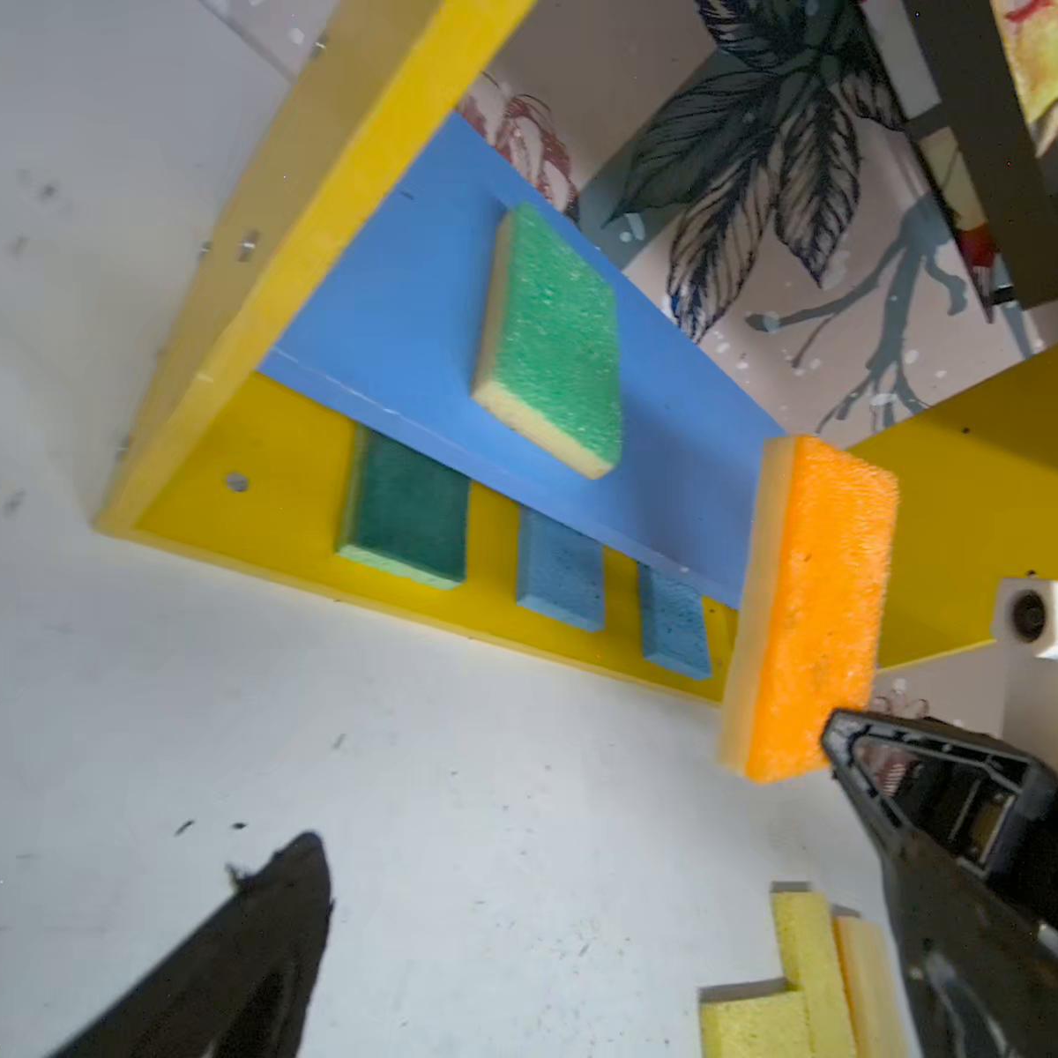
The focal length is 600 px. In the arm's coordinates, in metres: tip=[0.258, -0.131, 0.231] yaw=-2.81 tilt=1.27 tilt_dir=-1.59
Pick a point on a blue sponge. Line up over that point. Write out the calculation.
Blue sponge: pixel (558, 585)
Where the gripper would land: (135, 943)
Offset right in the picture ~ 0.169 m
Offset up in the picture ~ 0.198 m
Picture right, in the arm's axes = (cos(yaw), sin(yaw)) = (cos(-2.81), sin(-2.81)) = (-0.946, -0.326)
Picture up, in the arm's axes = (-sin(yaw), cos(yaw)) = (0.326, -0.946)
Move = offset right * picture right + offset up * picture up = 0.169 * (-0.946, -0.326) + 0.198 * (0.326, -0.946) = (-0.095, -0.242) m
New position = tip + move = (0.258, -0.131) + (-0.095, -0.242) = (0.163, -0.373) m
Length of the move = sqrt((-0.095)**2 + (-0.242)**2) = 0.260 m
Lined up to begin with (within 0.02 m)? 0.260 >= 0.02, so no
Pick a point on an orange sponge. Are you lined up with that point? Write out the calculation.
Orange sponge: pixel (811, 614)
Where the gripper would land: (135, 943)
Offset right in the picture ~ 0.120 m
Offset up in the picture ~ 0.089 m
Picture right, in the arm's axes = (cos(yaw), sin(yaw)) = (cos(-2.81), sin(-2.81)) = (-0.946, -0.326)
Picture up, in the arm's axes = (-sin(yaw), cos(yaw)) = (0.326, -0.946)
Move = offset right * picture right + offset up * picture up = 0.120 * (-0.946, -0.326) + 0.089 * (0.326, -0.946) = (-0.085, -0.123) m
New position = tip + move = (0.258, -0.131) + (-0.085, -0.123) = (0.173, -0.254) m
Length of the move = sqrt((-0.085)**2 + (-0.123)**2) = 0.150 m
Lined up (within 0.02 m)? 0.150 >= 0.02, so no
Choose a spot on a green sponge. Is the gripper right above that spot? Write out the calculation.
Green sponge: pixel (547, 383)
Where the gripper would land: (135, 943)
Offset right in the picture ~ 0.030 m
Offset up in the picture ~ 0.173 m
Picture right, in the arm's axes = (cos(yaw), sin(yaw)) = (cos(-2.81), sin(-2.81)) = (-0.946, -0.326)
Picture up, in the arm's axes = (-sin(yaw), cos(yaw)) = (0.326, -0.946)
Move = offset right * picture right + offset up * picture up = 0.030 * (-0.946, -0.326) + 0.173 * (0.326, -0.946) = (0.028, -0.173) m
New position = tip + move = (0.258, -0.131) + (0.028, -0.173) = (0.286, -0.304) m
Length of the move = sqrt(0.028**2 + (-0.173)**2) = 0.175 m
Lined up (within 0.02 m)? 0.175 >= 0.02, so no
